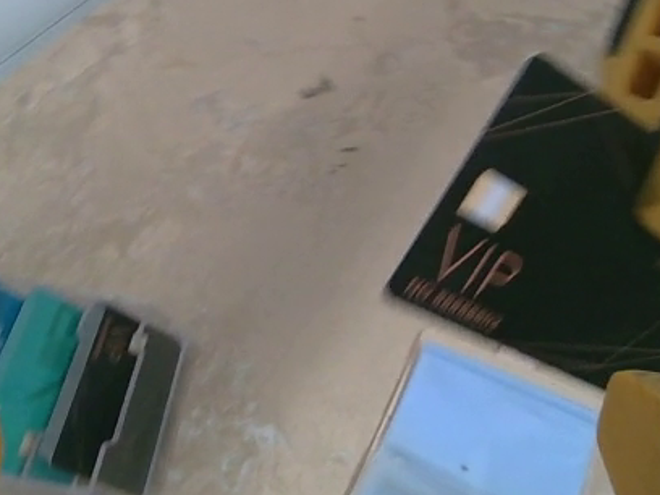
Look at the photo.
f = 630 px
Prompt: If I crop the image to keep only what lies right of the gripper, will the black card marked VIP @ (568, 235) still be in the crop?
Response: yes

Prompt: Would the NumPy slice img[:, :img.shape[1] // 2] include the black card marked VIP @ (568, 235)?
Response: no

